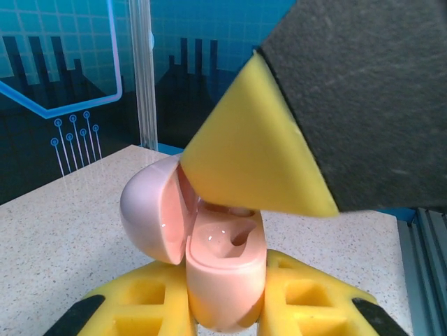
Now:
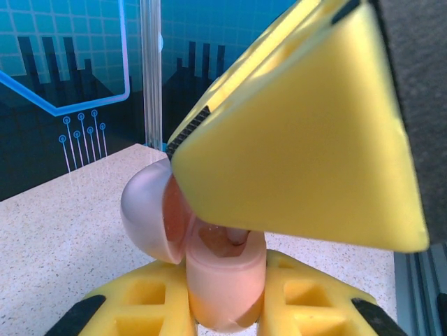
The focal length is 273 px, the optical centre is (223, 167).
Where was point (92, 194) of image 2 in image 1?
[88, 197]
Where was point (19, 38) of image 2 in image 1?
[5, 37]
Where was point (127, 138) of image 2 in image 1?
[121, 139]
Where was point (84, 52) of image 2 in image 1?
[73, 52]
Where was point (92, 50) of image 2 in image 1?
[81, 49]
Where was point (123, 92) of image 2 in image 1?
[115, 92]
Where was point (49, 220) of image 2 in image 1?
[44, 225]
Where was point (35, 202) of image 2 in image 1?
[29, 208]
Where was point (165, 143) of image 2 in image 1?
[160, 144]
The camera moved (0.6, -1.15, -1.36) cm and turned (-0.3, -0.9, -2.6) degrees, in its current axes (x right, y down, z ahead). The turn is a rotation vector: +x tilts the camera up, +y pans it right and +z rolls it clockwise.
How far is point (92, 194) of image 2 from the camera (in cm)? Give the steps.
Match in image 1: (88, 197)
Lens distortion: small
Without the rotation = (88, 197) rotated by (0.3, 0.9, 2.6) degrees = (92, 189)
Parallax in y = 189 - 194 = -5 px, too small to triangulate
Depth by eye: about 57.8 cm
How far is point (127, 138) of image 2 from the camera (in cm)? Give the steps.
Match in image 1: (121, 139)
Lens distortion: small
Without the rotation = (121, 139) rotated by (0.3, 0.9, 2.6) degrees = (127, 133)
Parallax in y = 133 - 138 = -5 px, too small to triangulate
Depth by eye: about 78.9 cm
